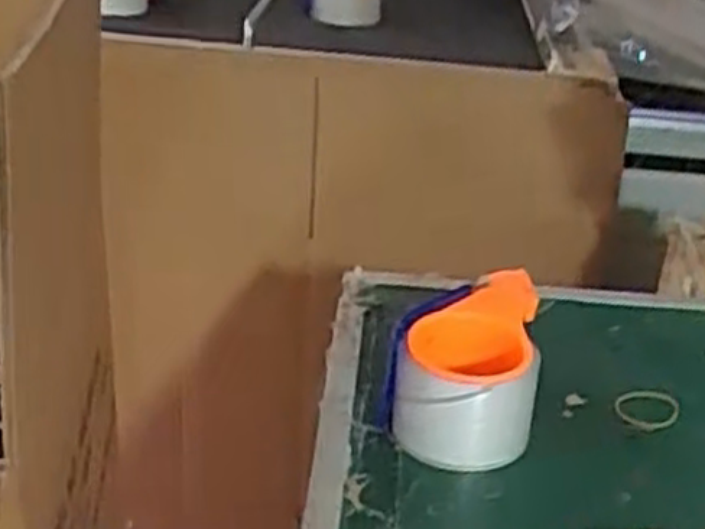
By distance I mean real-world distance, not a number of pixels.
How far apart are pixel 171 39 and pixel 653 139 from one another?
0.745 m

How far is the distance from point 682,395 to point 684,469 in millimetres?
104

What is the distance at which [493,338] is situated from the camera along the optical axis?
0.712 metres

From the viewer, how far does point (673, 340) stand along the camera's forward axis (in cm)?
83.0

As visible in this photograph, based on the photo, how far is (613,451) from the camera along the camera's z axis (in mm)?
668

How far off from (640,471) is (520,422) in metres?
0.084

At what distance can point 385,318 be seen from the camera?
33.63 inches

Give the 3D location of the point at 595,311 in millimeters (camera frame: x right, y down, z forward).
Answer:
(208, 40, 886)

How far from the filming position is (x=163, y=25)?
1.447 m

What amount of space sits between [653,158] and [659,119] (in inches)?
3.47

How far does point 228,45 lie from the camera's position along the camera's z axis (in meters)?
1.476

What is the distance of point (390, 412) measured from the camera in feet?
2.229

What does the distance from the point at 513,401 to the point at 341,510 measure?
0.409 feet

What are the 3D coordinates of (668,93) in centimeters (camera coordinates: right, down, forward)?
(48.7, -26.4, 161.9)

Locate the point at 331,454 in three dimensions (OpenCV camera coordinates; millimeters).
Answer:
(-13, 118, 651)

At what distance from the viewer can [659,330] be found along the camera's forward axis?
843 millimetres

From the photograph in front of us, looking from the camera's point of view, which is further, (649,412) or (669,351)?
(669,351)

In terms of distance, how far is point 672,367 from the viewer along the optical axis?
0.783m

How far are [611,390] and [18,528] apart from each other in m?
0.407
